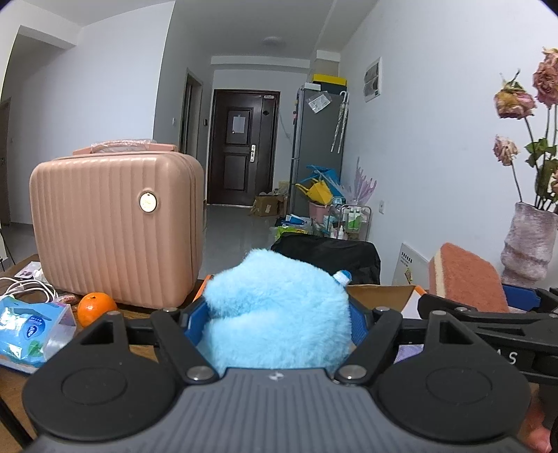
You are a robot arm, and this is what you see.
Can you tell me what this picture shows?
A black gripper holds a fluffy light-blue item over a cluttered table, with a pink ribbed case, a round orange fruit and dried-looking flowers around it, and a white-walled room behind.

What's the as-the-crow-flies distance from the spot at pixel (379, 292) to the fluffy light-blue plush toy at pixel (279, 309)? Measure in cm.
30.5 cm

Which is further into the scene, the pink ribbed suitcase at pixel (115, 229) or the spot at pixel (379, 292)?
The spot at pixel (379, 292)

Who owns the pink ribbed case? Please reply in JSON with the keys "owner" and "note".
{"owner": null, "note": "The photo does not show who owns the case, so I can't tell."}

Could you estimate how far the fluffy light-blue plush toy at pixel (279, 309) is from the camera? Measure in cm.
11.9 cm

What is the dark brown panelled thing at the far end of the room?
It is a closed door.

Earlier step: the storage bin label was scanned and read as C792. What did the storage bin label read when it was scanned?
It read C792.

